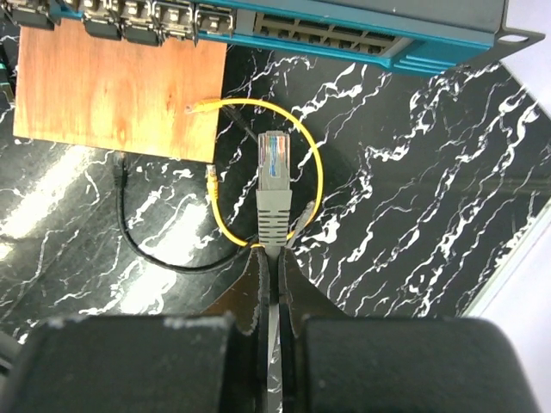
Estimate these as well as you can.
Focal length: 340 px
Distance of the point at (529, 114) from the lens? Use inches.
Relative to the camera, the point at (529, 114) sits at a depth of 20.0 in.
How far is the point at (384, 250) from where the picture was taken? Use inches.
The distance from the camera to the point at (384, 250) is 19.1 in.
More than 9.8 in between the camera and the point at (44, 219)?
yes
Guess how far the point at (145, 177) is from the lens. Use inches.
The distance from the camera to the point at (145, 177) is 16.4 in.
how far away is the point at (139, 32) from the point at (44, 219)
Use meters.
The distance separating the point at (44, 219) and the point at (139, 32) is roughly 0.362 m.
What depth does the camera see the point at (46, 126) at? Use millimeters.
The range from the camera to the point at (46, 126) is 379 mm.
